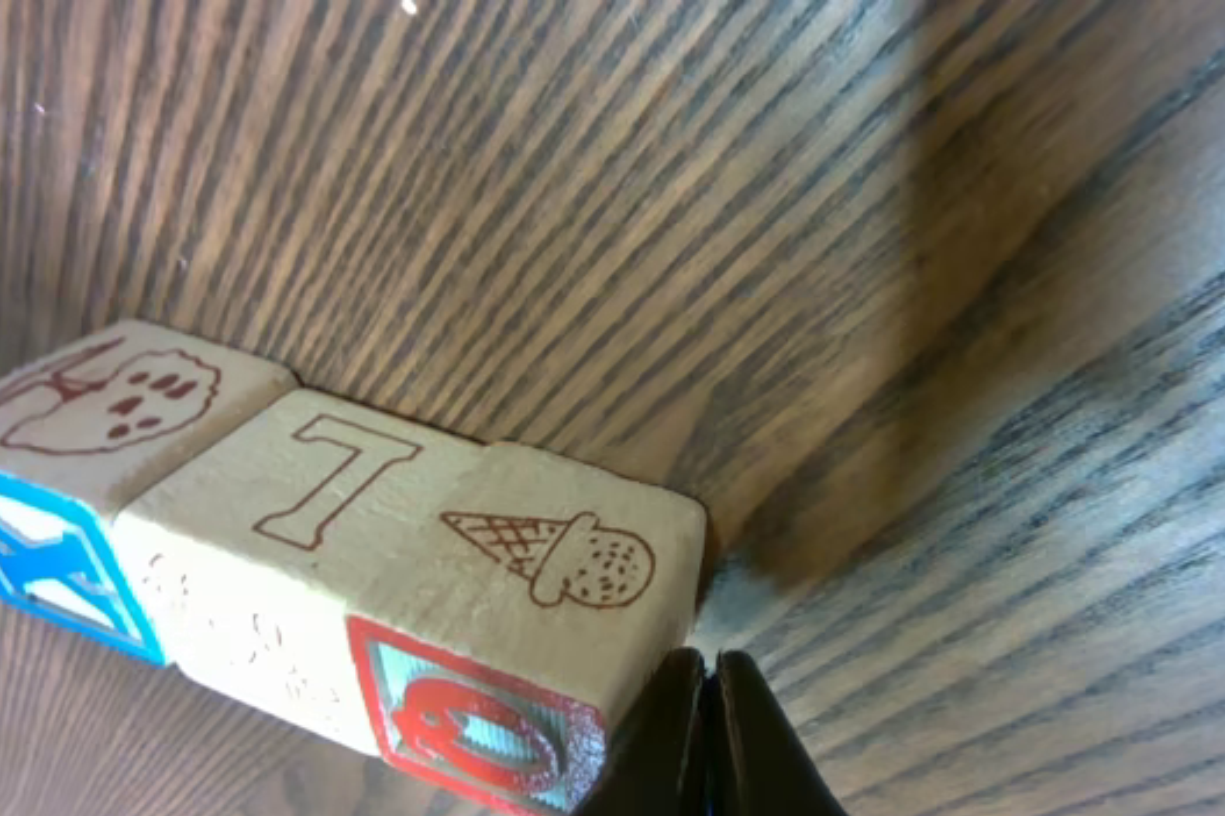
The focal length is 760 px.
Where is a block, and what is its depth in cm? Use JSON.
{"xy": [91, 421], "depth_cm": 9.1}
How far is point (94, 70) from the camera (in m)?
0.087
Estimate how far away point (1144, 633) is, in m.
0.084
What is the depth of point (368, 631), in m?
0.079
